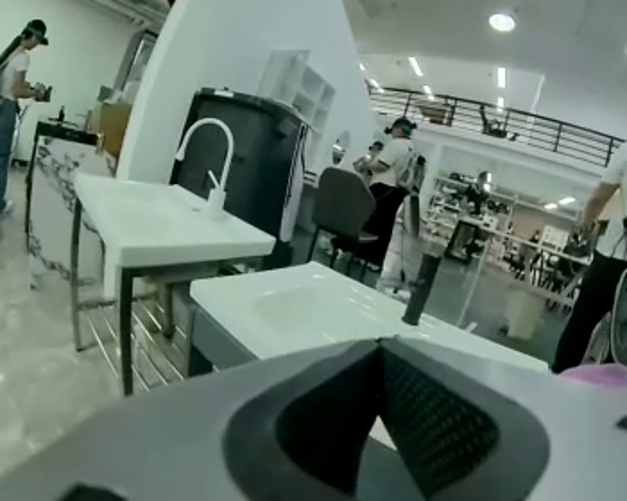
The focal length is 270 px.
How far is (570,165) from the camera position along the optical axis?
3.388 metres

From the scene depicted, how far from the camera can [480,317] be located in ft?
6.189

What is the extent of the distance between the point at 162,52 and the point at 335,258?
1.768m

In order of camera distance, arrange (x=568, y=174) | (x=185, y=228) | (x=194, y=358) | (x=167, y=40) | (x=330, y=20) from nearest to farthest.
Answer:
1. (x=194, y=358)
2. (x=185, y=228)
3. (x=167, y=40)
4. (x=330, y=20)
5. (x=568, y=174)

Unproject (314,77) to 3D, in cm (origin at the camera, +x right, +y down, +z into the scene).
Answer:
(-5.7, -185.8, 258.1)

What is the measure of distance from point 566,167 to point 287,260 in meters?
5.315

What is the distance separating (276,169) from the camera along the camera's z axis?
1.375 meters

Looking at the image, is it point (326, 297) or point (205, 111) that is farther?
point (205, 111)

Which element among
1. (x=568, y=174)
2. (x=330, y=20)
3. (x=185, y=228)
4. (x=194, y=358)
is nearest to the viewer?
(x=194, y=358)

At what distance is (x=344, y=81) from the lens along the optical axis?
3.168 meters

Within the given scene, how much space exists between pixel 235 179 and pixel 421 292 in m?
1.024

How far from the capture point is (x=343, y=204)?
1596 mm

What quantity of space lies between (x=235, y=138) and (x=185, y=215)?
0.581 m

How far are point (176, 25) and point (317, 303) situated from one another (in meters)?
1.460

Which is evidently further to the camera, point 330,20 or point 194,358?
point 330,20

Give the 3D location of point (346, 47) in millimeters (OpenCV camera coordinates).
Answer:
(329, -2658, 2927)

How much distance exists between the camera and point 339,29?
2678 millimetres

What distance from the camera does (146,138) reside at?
119.6 centimetres

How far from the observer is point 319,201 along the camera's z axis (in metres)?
1.671

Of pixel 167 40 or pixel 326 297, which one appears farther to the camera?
pixel 167 40

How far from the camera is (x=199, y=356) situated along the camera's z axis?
52.8cm

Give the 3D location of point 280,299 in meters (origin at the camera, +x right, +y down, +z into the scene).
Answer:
(-0.071, 0.105, 0.587)

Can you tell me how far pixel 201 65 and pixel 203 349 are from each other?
4.707 feet
